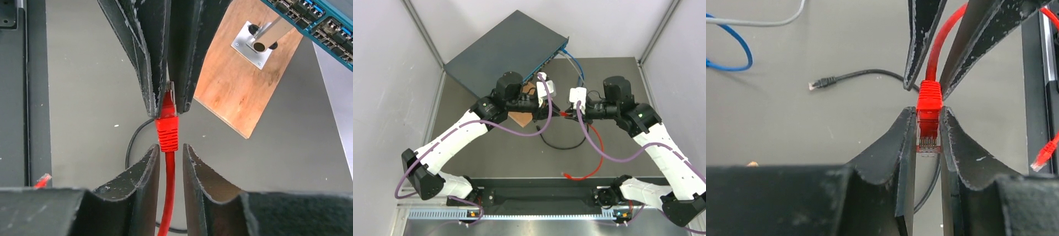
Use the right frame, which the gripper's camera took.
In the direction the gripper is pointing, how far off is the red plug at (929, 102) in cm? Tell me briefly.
0.6 cm.
